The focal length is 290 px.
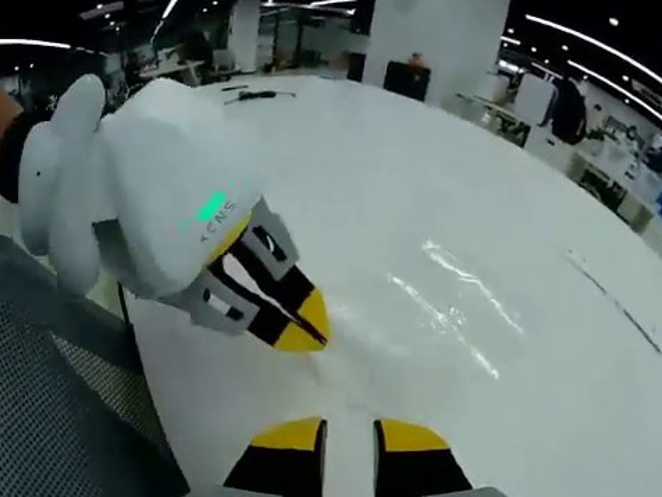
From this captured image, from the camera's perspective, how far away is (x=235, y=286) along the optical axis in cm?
16.2

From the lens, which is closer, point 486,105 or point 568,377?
point 568,377

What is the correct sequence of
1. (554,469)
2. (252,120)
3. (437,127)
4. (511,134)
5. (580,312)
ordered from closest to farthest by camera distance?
(554,469)
(580,312)
(252,120)
(437,127)
(511,134)

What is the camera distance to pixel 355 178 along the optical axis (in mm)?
472

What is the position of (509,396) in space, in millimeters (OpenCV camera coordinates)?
(156, 126, 197)

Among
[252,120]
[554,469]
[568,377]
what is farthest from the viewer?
[252,120]

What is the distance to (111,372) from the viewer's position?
175 millimetres

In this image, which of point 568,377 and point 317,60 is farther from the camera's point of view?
point 317,60

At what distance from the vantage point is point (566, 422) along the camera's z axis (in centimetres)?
16.9

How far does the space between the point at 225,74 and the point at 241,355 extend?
16.406ft

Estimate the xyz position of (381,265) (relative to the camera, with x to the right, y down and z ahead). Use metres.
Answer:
(0.055, 0.018, 0.314)

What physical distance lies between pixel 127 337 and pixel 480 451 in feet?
1.031

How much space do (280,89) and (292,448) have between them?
1305 mm

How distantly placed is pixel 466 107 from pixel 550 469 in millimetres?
2516

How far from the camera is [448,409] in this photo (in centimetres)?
19.0

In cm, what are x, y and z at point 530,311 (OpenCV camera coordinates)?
(23.1, 6.8, 27.7)

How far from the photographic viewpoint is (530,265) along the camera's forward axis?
0.345 m

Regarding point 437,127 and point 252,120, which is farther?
point 437,127

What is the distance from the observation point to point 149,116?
66 millimetres

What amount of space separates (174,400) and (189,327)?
68mm

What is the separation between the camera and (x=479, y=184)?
535 millimetres

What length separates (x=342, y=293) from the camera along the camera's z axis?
0.908ft

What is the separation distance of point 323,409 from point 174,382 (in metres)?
0.118
